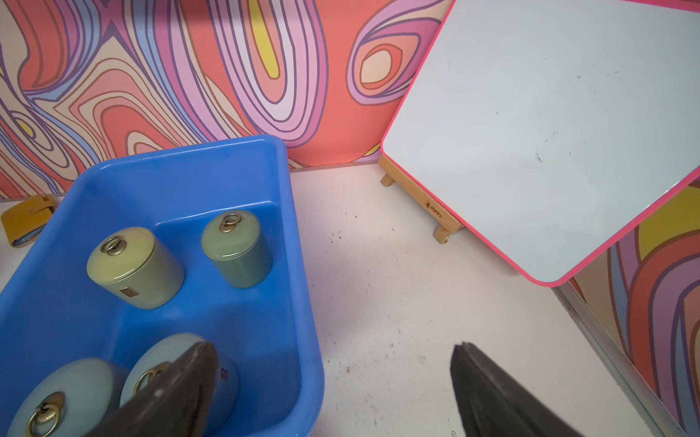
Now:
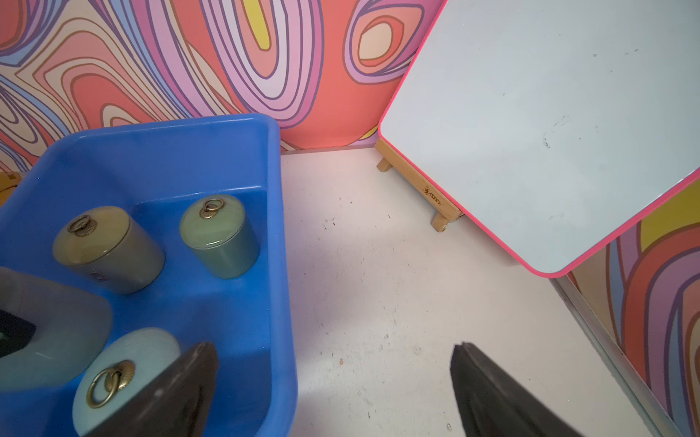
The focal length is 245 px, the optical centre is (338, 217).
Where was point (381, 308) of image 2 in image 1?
[386, 318]
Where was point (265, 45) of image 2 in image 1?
[274, 74]
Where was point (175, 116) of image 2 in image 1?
[193, 140]
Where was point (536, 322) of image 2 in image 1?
[539, 331]
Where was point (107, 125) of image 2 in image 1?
[131, 150]
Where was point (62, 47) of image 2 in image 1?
[95, 84]
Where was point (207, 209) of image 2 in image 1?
[226, 223]
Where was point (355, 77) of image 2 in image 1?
[357, 99]
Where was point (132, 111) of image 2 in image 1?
[153, 136]
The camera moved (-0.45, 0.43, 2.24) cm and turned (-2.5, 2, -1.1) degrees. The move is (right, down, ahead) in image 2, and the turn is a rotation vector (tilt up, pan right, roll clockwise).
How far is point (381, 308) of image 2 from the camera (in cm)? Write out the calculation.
In image 1: (386, 318)
Lens distortion: small
Without the rotation = (386, 318) rotated by (2.5, -2, 1.1) degrees = (375, 306)
Shift in x = 375 - 381 = -6 px, too small to triangulate
Estimated depth: about 33.2 cm
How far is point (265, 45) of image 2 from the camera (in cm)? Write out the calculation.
In image 1: (274, 74)
Lens distortion: small, but non-square pixels can throw off triangulation
Estimated depth: about 42.3 cm
